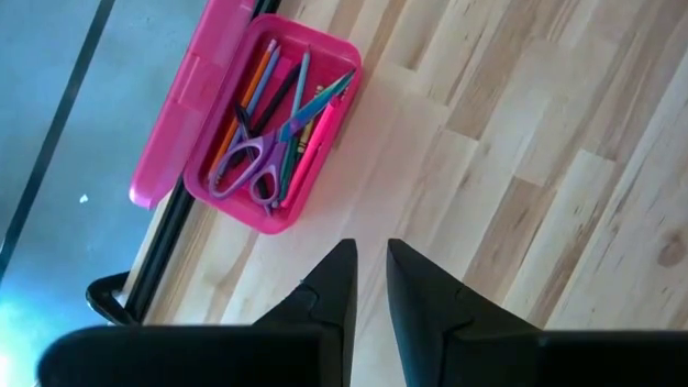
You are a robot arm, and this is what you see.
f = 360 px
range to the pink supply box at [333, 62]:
40 cm
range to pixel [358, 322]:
39 cm
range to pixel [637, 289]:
33 cm
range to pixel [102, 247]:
145 cm
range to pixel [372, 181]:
39 cm
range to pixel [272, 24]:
41 cm
